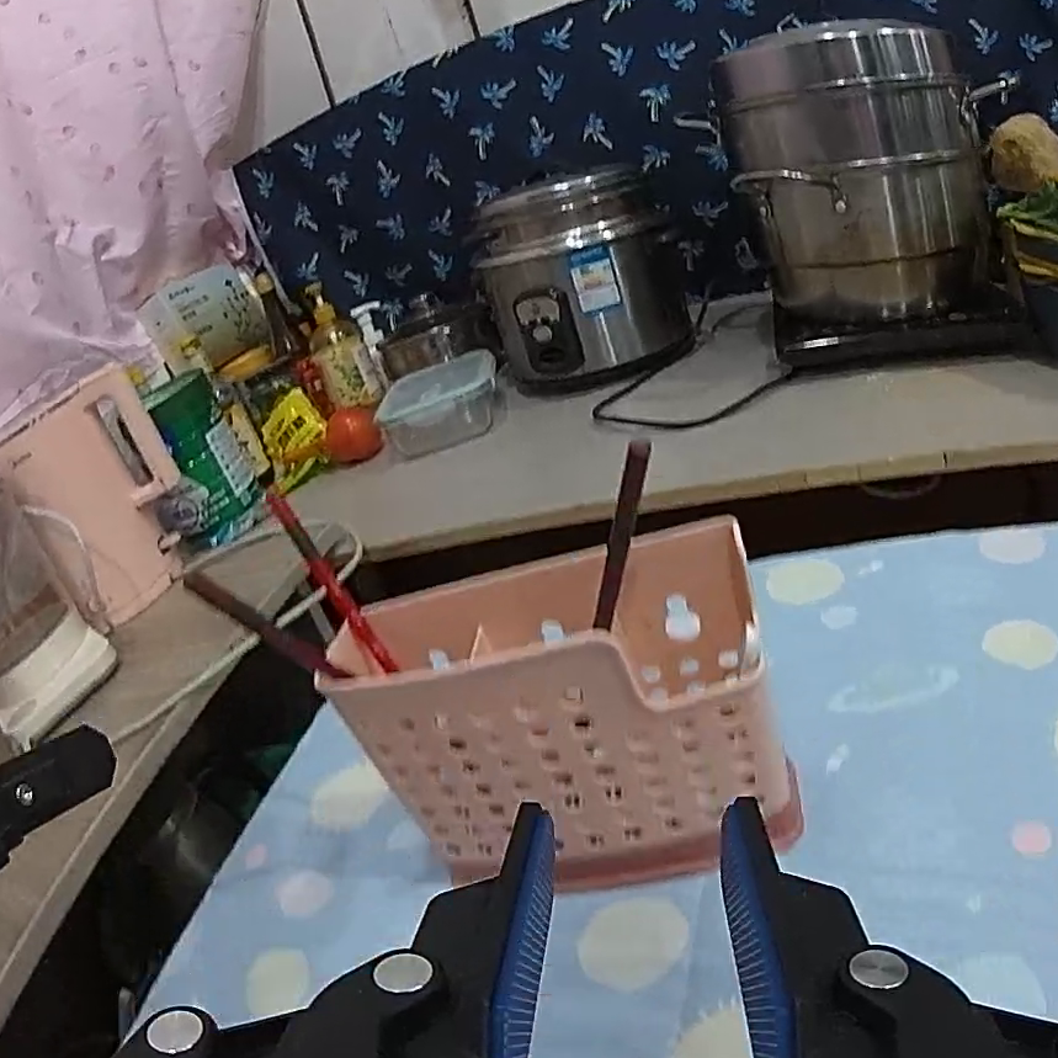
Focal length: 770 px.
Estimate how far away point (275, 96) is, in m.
1.00
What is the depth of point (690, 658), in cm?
36.0
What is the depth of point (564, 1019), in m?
0.31
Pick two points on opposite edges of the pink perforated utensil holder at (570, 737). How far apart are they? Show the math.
Physical size ≈ 15.8 cm
Opposite edges: (519, 567), (597, 884)
Size in the image = √((597 − 519)² + (884 − 567)²) = 326 px
